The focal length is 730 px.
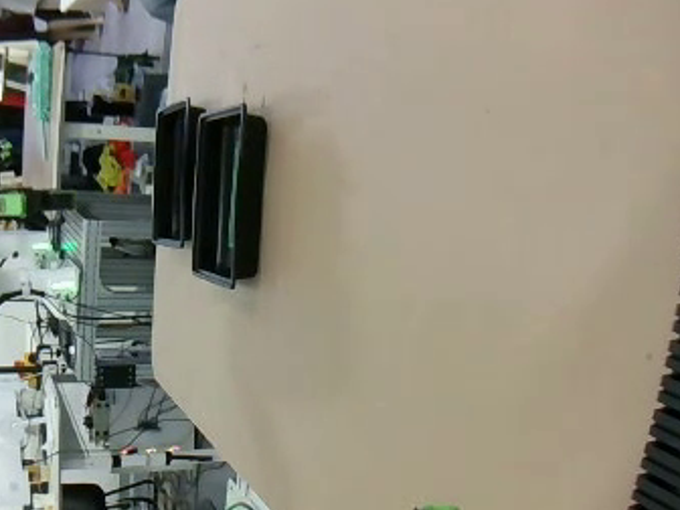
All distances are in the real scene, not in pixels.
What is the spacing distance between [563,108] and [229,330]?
0.521 metres

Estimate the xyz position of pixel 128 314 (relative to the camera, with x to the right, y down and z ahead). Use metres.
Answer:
(-0.828, 0.227, 2.776)

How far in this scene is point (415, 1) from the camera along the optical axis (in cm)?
51.9

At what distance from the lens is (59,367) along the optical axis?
9.238ft

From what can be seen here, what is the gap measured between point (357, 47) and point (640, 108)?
29.6 cm

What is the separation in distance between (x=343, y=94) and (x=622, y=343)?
0.342m

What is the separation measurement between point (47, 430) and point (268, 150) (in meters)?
2.232

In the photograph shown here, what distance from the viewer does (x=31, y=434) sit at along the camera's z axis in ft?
8.483

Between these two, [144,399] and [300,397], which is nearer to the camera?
[300,397]

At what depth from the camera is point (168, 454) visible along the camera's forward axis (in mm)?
3282

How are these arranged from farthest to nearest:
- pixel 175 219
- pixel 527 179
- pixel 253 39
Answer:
pixel 175 219, pixel 253 39, pixel 527 179

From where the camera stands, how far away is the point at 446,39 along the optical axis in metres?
0.485

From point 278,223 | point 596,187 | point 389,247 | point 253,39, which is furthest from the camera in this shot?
point 253,39

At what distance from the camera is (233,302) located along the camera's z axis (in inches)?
31.98

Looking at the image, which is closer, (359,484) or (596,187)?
(596,187)

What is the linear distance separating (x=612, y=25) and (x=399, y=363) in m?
0.280

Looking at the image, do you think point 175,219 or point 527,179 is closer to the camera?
point 527,179

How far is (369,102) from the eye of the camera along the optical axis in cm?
57.1

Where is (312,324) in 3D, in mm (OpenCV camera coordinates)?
(-24, 61, 643)

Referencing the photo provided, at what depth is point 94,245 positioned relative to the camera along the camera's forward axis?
254.4cm

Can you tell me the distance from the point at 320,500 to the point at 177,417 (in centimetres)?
302.0

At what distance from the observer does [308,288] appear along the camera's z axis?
656 mm

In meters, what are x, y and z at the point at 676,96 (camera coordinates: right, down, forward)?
(0.163, -0.080, 0.325)
